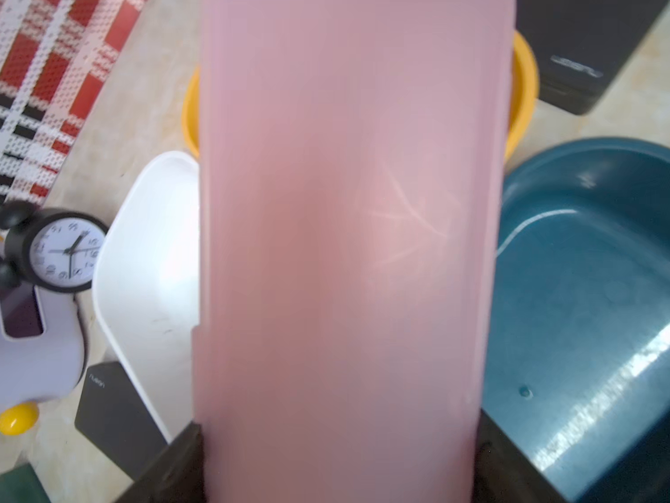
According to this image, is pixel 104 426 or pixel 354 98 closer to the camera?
pixel 354 98

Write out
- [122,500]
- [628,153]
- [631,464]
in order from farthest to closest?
1. [631,464]
2. [628,153]
3. [122,500]

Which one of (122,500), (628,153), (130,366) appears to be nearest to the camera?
(122,500)

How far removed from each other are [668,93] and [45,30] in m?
0.656

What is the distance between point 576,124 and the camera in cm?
19.7

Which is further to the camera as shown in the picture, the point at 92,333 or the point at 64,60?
the point at 64,60

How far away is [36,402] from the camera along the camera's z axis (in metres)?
0.337

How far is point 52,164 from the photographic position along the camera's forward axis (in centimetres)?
48.8

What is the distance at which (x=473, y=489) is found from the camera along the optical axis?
0.259ft

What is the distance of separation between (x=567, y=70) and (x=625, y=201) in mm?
82

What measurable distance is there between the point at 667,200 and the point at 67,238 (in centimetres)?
49.2

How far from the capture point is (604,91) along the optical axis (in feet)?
0.576

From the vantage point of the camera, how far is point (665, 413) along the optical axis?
0.535ft

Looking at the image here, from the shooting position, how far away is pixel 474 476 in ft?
0.261

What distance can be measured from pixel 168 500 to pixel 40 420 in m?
0.511

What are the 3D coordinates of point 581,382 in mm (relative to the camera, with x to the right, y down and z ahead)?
(148, 74, 178)

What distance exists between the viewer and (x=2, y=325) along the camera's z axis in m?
0.315

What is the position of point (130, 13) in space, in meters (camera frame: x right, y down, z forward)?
(-0.303, -0.330, 0.449)

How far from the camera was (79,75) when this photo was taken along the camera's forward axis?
45.3cm

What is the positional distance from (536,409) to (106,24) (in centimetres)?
66.2

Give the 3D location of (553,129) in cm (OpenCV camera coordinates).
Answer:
(14.7, -7.7, 20.2)

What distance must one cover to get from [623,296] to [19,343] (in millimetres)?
526

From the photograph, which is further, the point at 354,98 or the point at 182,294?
the point at 182,294
